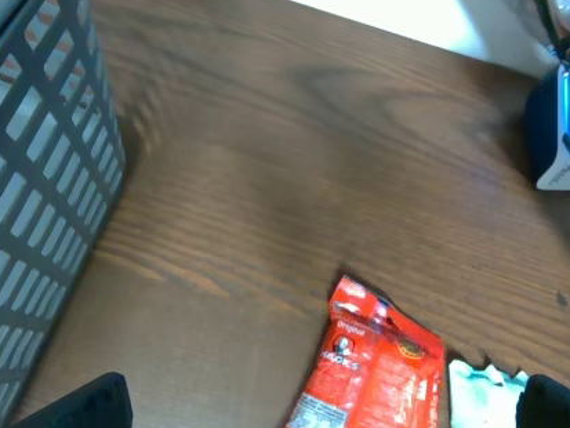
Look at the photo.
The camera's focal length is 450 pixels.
If this photo were printed on thin paper and viewed from the back against a light, which side would the grey basket at 0,158 be on, left or right? Right
Pushing it away from the image centre, which direction does the grey basket at 0,158 go: right or left? Left
